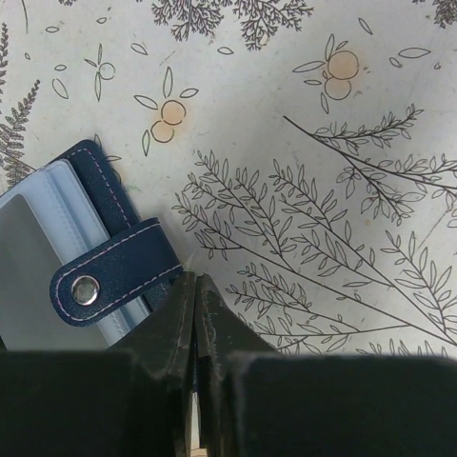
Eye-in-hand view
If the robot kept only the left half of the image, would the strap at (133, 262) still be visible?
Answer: Yes
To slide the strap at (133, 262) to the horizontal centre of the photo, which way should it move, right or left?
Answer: Right
